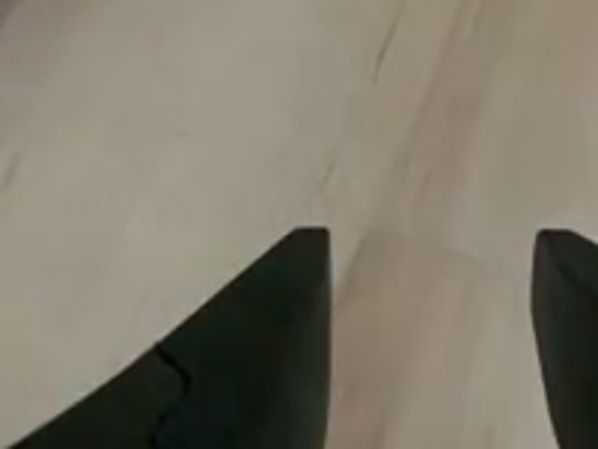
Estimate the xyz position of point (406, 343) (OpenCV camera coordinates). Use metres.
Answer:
(0.025, 0.026, 0.222)

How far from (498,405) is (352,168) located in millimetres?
65

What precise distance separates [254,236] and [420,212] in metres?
0.040

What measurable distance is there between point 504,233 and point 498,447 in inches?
1.93

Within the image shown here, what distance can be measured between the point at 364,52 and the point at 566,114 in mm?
54

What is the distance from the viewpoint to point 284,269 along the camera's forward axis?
0.312 ft

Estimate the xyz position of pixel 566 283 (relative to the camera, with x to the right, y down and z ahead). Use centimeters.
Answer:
(2.5, 0.6, 9.1)

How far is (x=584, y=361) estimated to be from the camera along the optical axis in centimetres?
8.9

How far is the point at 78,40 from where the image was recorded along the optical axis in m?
0.251

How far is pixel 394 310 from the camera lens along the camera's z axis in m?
0.224

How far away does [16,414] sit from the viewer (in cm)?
22.0

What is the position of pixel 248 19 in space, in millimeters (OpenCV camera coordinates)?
(-13, -54, 251)

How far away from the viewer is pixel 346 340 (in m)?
0.222

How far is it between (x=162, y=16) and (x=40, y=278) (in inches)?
2.93

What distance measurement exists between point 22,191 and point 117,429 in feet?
0.594

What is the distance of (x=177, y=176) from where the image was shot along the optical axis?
0.778 feet

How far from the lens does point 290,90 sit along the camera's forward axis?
0.800 ft

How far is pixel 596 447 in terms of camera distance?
0.288 ft
